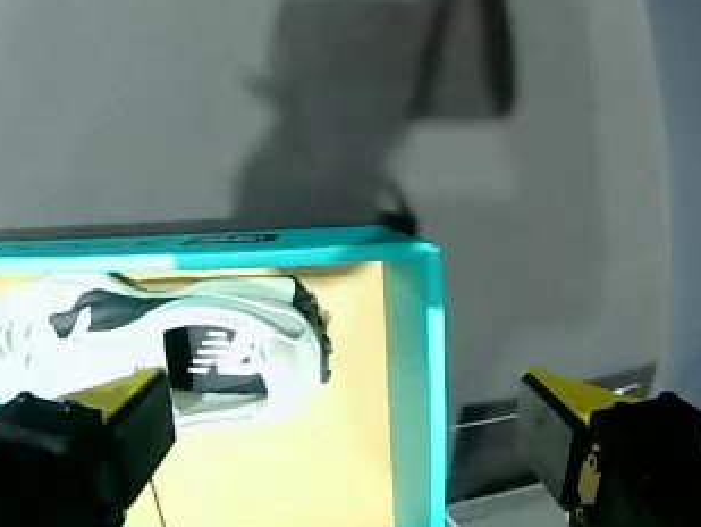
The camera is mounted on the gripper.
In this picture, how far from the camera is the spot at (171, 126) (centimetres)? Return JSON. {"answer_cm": 34.2}
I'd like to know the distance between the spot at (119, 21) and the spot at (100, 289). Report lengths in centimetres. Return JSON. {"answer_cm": 21.6}
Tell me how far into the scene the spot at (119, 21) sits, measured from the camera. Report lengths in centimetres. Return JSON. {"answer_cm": 32.6}
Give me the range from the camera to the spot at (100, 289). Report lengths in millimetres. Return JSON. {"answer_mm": 308}
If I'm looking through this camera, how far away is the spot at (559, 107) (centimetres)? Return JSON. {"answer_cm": 36.7}
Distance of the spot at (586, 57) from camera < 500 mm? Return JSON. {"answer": true}
